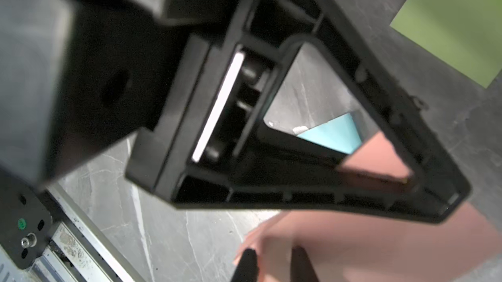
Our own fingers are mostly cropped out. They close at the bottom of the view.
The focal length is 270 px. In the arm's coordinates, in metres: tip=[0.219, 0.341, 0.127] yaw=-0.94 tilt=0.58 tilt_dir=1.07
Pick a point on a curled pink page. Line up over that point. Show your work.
Curled pink page: at (382, 261)
Spot straight below the gripper: (307, 189)
Error right in the image ≈ 0.038 m
Error up in the image ≈ 0.004 m
Image right, in the arm's axes = (cos(yaw), sin(yaw)) = (cos(-0.94), sin(-0.94)) = (0.590, -0.808)
Image up, in the arm's axes = (-sin(yaw), cos(yaw)) = (0.808, 0.590)
Move = error right * image right + error up * image up = 0.038 * (0.590, -0.808) + 0.004 * (0.808, 0.590) = (0.026, -0.028) m
Goal = tip + move = (0.219, 0.341) + (0.026, -0.028) = (0.245, 0.313) m
Distance to move = sqrt(0.026^2 + (-0.028)^2) = 0.038 m
Lined up already (within 0.02 m)? 0.038 >= 0.02, so no
